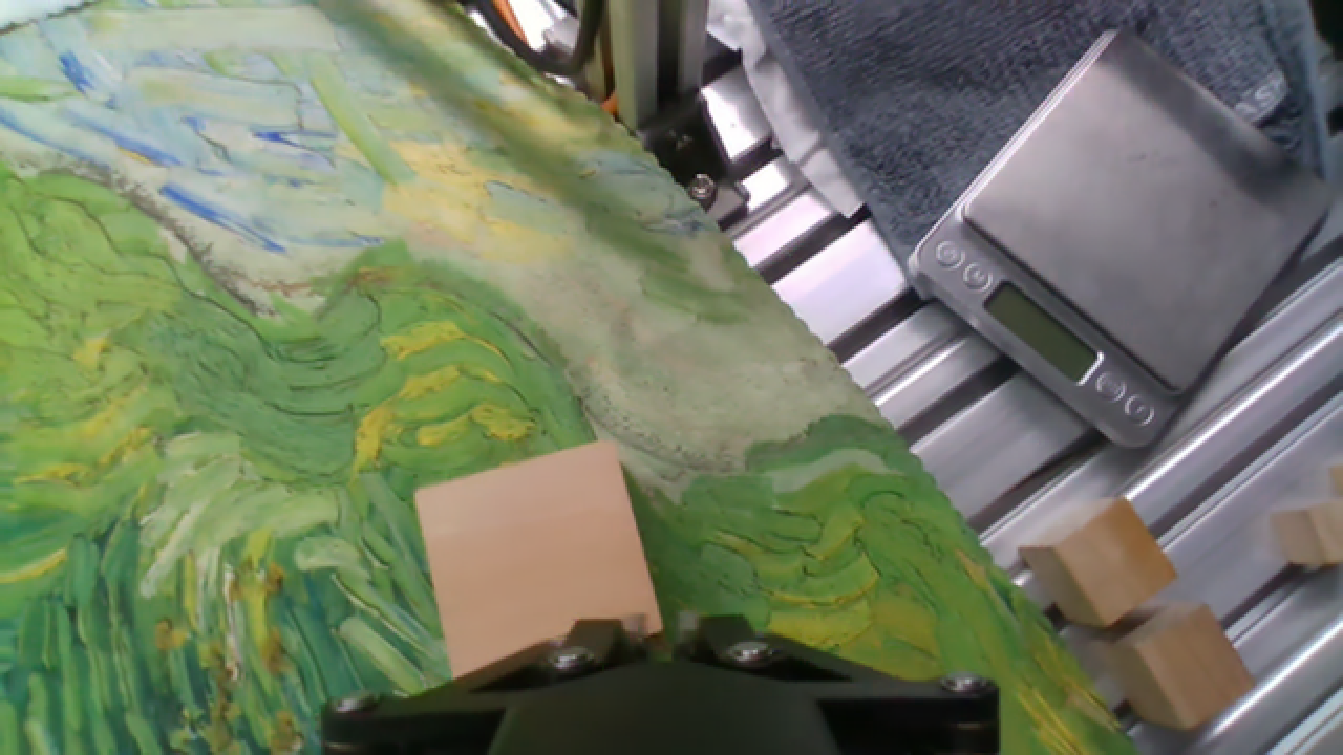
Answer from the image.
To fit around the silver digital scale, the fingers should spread ten centimetres.
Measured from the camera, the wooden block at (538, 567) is twenty-seven centimetres away.
